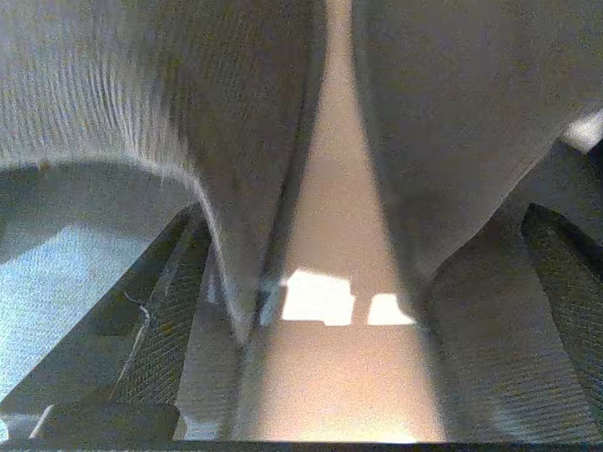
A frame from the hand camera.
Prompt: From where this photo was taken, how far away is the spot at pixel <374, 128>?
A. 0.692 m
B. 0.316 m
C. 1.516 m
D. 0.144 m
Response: D. 0.144 m

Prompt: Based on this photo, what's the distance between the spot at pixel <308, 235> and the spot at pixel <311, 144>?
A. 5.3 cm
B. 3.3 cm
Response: B. 3.3 cm

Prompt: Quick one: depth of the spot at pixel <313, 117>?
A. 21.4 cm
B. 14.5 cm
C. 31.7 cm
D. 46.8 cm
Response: B. 14.5 cm

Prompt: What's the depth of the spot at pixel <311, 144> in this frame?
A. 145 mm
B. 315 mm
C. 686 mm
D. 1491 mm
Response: A. 145 mm

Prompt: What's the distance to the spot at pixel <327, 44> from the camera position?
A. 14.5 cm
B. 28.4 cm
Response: A. 14.5 cm

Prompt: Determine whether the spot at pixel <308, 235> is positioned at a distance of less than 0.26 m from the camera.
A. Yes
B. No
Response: A. Yes

